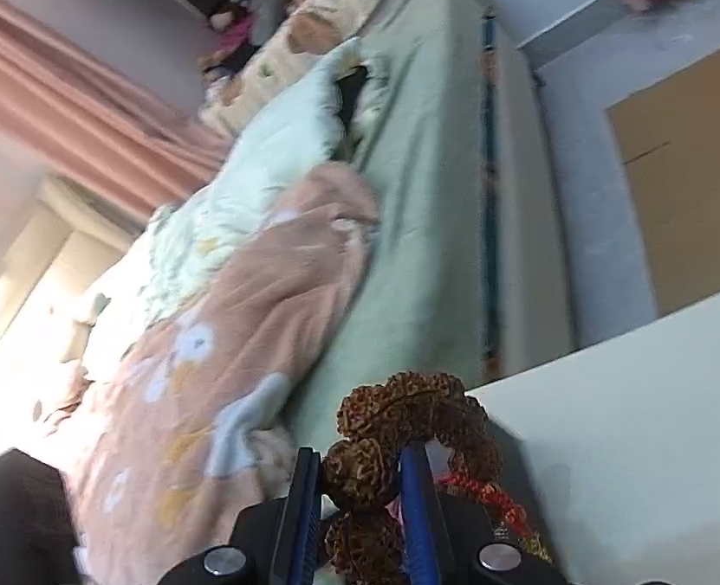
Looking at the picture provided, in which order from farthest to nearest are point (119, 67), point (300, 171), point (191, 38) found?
1. point (191, 38)
2. point (119, 67)
3. point (300, 171)

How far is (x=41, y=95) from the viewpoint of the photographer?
1830 mm

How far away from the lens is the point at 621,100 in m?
1.162

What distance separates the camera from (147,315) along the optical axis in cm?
124.5

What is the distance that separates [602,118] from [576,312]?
585 mm

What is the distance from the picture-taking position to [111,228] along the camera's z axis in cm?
239.6

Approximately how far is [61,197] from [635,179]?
2388mm

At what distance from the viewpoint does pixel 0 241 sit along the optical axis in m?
2.069

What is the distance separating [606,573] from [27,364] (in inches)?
82.51

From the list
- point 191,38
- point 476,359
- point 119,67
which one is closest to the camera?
point 476,359

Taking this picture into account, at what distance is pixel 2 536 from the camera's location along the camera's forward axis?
14.3cm

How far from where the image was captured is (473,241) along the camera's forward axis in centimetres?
65.3

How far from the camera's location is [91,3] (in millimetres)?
1929

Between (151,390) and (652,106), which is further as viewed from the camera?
(652,106)

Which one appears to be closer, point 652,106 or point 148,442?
point 148,442

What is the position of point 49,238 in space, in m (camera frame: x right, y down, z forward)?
(-1.494, -0.279, 2.258)

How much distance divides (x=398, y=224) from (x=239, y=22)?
224.8cm

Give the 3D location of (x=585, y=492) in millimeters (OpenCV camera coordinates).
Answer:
(122, 107, 255)

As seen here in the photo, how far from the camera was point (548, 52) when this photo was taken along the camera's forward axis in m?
1.535

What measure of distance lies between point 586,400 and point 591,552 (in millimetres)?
93

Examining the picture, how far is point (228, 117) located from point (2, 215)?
4.031 feet

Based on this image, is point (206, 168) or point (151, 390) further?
point (206, 168)

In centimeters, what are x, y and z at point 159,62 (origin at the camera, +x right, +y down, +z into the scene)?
(-88.2, -103.1, 209.6)
